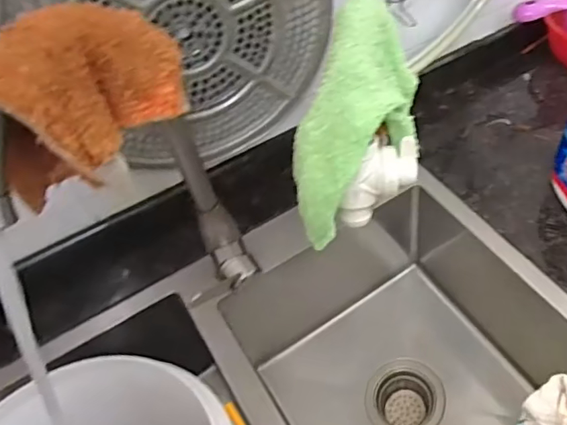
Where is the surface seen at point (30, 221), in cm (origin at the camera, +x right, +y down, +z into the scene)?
(-16.0, 0.4, 37.5)

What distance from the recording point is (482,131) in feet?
2.460

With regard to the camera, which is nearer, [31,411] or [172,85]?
[172,85]

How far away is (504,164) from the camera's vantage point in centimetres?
68.9

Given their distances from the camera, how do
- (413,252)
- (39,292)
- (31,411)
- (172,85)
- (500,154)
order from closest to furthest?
(172,85), (31,411), (39,292), (500,154), (413,252)

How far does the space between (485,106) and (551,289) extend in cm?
34.4

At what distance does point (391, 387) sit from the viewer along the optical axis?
2.476 feet

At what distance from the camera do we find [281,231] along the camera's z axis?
2.315 feet

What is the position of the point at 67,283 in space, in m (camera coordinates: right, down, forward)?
(-0.232, 0.077, 0.632)

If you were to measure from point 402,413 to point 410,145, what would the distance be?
0.475m

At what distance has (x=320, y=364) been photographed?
78.1 centimetres

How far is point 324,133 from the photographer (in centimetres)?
42.4

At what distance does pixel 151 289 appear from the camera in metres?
0.647

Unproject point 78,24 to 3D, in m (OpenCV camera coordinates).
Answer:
(-0.129, -0.123, 0.357)

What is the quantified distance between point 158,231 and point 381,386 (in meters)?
0.375

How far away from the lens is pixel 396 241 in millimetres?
830

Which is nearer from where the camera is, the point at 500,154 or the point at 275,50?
the point at 275,50

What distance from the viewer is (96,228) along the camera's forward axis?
65.9 centimetres

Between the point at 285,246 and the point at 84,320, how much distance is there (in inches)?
9.69

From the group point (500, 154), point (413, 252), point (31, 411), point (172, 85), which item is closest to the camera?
point (172, 85)

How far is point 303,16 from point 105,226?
346 millimetres

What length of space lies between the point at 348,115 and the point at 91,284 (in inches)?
15.40

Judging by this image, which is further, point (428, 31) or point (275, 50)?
point (428, 31)
